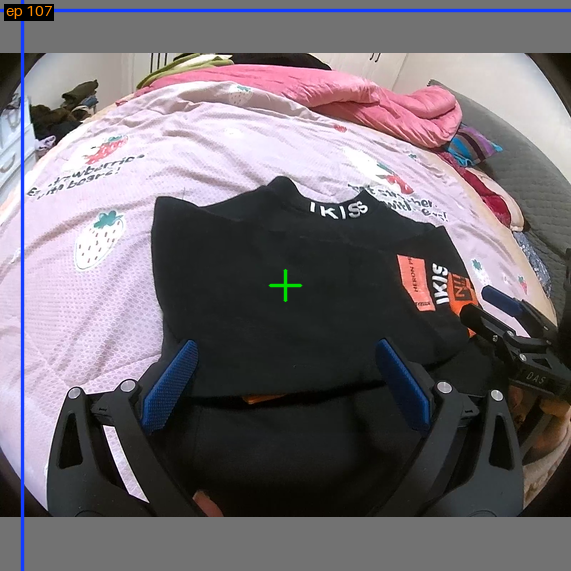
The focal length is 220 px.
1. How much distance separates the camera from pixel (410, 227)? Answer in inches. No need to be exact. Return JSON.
{"result_in": 11}
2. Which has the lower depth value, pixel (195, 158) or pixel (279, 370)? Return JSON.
{"result": "pixel (279, 370)"}
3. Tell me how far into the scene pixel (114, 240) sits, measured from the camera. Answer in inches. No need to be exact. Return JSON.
{"result_in": 6}
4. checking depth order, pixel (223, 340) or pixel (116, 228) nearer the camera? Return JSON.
{"result": "pixel (223, 340)"}
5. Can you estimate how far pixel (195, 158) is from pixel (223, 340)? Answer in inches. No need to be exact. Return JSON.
{"result_in": 10}
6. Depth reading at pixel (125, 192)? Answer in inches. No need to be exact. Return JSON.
{"result_in": 8}
